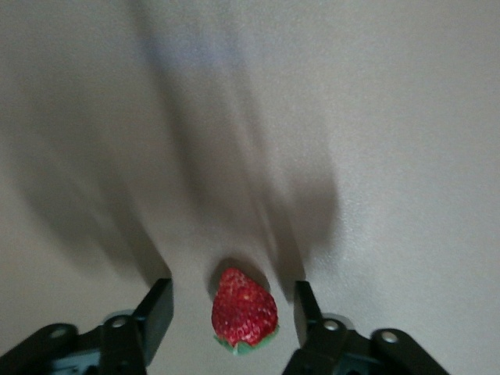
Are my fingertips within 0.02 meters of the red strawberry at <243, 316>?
no

